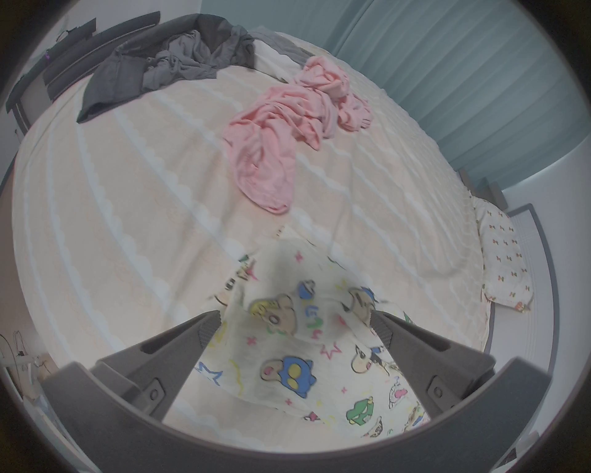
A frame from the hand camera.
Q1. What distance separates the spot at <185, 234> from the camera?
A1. 0.135 metres

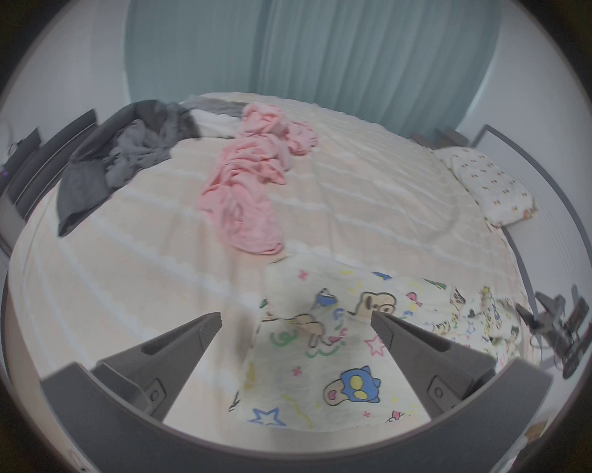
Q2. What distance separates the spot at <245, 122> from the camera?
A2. 0.270 metres

